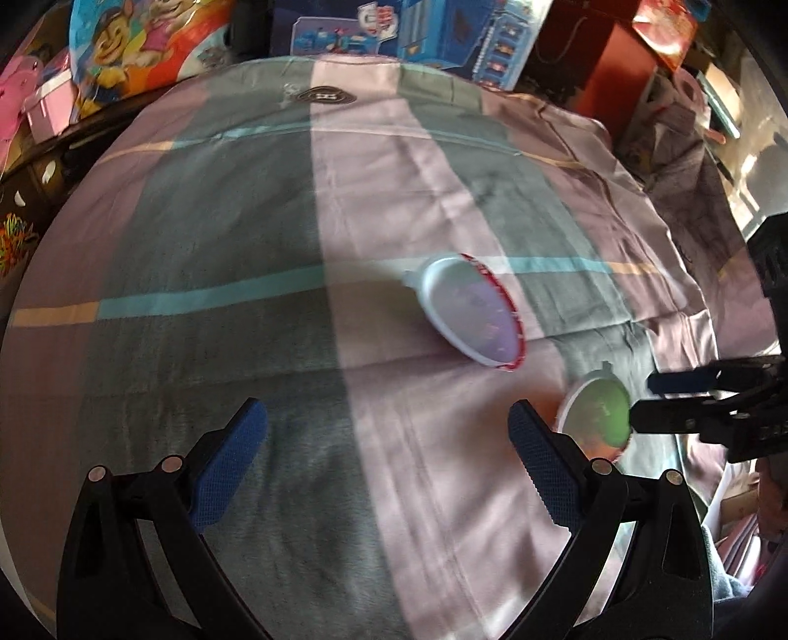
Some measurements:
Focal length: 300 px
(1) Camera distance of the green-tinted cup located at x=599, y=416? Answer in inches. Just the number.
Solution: 5.8
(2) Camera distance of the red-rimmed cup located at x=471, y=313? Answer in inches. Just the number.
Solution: 6.7
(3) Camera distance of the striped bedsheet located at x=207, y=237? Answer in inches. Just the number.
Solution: 6.7
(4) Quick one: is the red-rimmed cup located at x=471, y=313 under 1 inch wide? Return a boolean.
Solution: False
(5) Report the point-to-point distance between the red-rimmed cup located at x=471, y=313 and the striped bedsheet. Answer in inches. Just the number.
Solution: 6.9
